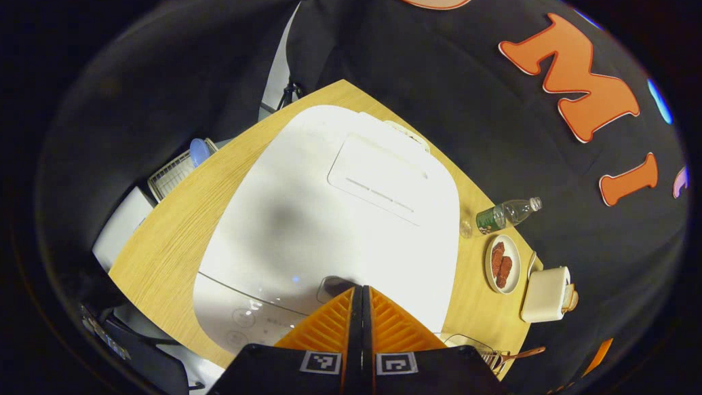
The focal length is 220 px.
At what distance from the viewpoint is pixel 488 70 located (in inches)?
14.63

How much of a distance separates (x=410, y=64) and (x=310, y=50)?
439 mm

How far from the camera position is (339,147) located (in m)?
0.20

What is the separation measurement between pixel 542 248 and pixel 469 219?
48.3 cm

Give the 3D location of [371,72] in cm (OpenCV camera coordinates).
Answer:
(6.2, -47.1, 61.1)

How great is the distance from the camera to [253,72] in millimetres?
717

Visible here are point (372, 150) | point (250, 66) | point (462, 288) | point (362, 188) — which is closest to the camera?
point (362, 188)

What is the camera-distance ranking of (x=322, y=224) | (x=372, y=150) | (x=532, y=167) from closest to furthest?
1. (x=322, y=224)
2. (x=372, y=150)
3. (x=532, y=167)

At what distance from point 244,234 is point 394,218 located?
0.13 metres

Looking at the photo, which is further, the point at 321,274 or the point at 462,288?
the point at 462,288

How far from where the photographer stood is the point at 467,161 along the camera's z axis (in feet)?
2.01

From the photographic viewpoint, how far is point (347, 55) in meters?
0.62

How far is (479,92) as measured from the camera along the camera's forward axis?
1.421 ft

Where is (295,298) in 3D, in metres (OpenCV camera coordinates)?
(-0.038, 0.076, 0.128)

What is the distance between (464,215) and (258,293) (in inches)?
21.51

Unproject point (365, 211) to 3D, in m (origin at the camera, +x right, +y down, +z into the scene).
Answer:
(0.012, 0.013, 0.184)

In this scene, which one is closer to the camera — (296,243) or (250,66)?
(296,243)

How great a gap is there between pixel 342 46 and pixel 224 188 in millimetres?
680

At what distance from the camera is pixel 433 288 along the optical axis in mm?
177

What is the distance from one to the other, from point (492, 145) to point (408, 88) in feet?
1.03

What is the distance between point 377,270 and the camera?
0.17 m

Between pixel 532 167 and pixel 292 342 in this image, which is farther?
pixel 532 167

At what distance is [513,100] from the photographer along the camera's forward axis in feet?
1.25
